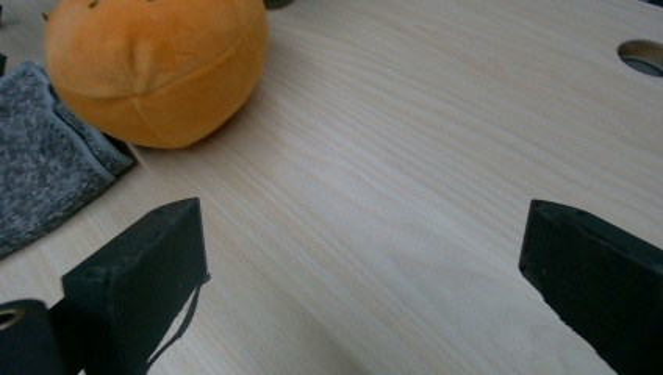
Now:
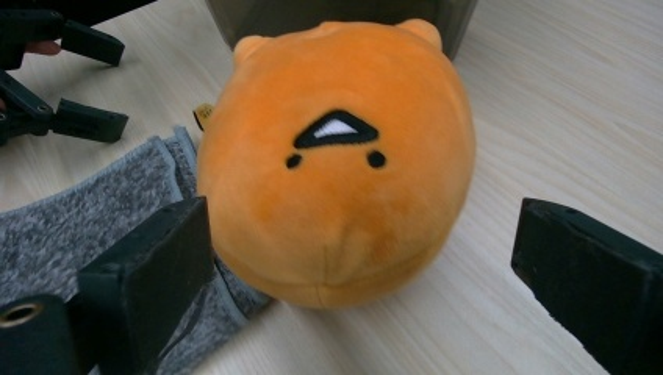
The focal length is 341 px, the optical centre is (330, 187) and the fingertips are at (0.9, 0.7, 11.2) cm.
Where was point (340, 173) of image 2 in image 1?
[123, 4]
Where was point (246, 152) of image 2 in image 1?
[66, 12]
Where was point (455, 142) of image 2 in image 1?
out of view
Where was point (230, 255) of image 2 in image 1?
[67, 90]
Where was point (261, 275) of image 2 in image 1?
[88, 95]
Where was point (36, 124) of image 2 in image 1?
out of view
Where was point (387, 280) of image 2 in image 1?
[193, 98]
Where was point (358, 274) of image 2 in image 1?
[154, 81]
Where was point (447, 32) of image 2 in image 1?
out of view
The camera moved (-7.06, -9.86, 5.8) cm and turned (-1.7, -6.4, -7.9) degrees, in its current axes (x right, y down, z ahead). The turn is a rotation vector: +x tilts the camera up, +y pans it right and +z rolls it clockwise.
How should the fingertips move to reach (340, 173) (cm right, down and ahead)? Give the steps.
In image 1: (123, 4)
Lens distortion: small
Corrected for the turn = (123, 4) rotated by (1.7, 6.4, 7.9) degrees = (195, -22)
Shift in y = -22 - 173 = -195 px
Pixels from centre = -22 - 187 = -209 px
Depth = (focal length * move down - pixels from centre * move ahead) / shift = (341 * (-9.86) - (-209) * 5.8) / (-195) = (-3362.26 - (-1212.2)) / (-195) = -2150.06 / (-195) = 11.0 cm
Right of the camera = (x - centre x) * depth / focal length = (340 - 330) * 11.0 / 341 = 0.3 cm
Down from the camera = (y - centre y) * depth / focal length = (173 - 187) * 11.0 / 341 = -0.5 cm
From the fingertips = (right, down, depth) - fingertips = (0.3, -0.5, 11.0) - (0.9, 0.7, 11.2) = (-0.6, -1.2, -0.2) cm
Is that point where the fingertips would close? maybe
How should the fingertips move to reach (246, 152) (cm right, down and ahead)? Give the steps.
In image 1: (66, 12)
Lens distortion: small
Corrected for the turn = (66, 12) rotated by (1.7, 6.4, 7.9) degrees = (143, -18)
Shift in y = -18 - 152 = -170 px
Pixels from centre = -18 - 187 = -205 px
Depth = (focal length * move down - pixels from centre * move ahead) / shift = (341 * (-9.86) - (-205) * 5.8) / (-170) = (-3362.26 - (-1189)) / (-170) = -2173.26 / (-170) = 12.8 cm
Right of the camera = (x - centre x) * depth / focal length = (246 - 330) * 12.8 / 341 = -3.2 cm
Down from the camera = (y - centre y) * depth / focal length = (152 - 187) * 12.8 / 341 = -1.3 cm
From the fingertips = (right, down, depth) - fingertips = (-3.2, -1.3, 12.8) - (0.9, 0.7, 11.2) = (-4.1, -2.0, 1.6) cm
Is that point where the fingertips would close? no
